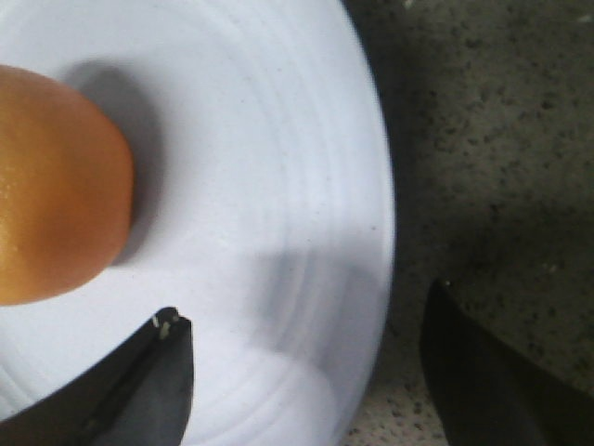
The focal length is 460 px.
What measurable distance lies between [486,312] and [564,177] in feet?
0.140

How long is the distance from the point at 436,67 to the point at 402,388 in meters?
0.097

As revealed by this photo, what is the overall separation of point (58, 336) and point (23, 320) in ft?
0.067

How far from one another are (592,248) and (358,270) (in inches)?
2.44

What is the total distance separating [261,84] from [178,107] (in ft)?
0.116

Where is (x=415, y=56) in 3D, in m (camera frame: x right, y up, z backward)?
(0.036, 0.046, -0.135)

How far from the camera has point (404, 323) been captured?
14.1 centimetres

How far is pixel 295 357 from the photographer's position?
141 mm

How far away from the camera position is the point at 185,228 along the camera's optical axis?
168 mm

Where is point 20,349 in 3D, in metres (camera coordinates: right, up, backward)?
(-0.120, -0.061, -0.203)

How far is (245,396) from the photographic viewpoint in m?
0.156

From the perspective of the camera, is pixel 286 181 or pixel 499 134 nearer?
pixel 499 134

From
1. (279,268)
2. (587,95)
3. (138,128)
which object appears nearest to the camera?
(587,95)

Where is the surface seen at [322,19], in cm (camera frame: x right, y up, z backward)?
(0.7, 4.9, -11.6)

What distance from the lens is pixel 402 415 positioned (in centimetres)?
14.3

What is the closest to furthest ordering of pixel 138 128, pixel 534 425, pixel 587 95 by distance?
pixel 534 425
pixel 587 95
pixel 138 128

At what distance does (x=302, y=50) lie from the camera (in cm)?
13.0

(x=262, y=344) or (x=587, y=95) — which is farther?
(x=262, y=344)

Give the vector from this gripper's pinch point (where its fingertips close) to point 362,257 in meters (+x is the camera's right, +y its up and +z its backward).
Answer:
(0.015, 0.020, -0.005)

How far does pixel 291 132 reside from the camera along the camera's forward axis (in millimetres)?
146

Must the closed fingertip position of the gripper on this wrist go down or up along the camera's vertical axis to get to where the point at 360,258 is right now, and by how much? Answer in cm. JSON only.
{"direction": "up", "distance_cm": 1.9}

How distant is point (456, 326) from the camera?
96mm

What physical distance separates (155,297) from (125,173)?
2.04 inches

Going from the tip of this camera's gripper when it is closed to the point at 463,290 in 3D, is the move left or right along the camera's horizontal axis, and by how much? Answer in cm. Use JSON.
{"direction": "right", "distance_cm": 4.6}

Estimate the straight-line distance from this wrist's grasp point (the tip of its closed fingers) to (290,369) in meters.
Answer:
0.031

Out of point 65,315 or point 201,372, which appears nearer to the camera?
point 201,372

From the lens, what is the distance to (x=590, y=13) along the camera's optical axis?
0.390 feet
